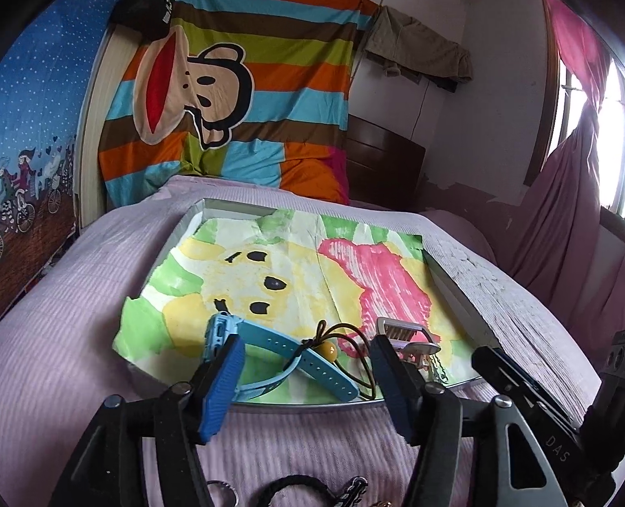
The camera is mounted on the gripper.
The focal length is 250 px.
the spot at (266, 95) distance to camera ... 45.9 inches
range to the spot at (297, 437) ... 4.8 inches
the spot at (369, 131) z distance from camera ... 58.2 inches
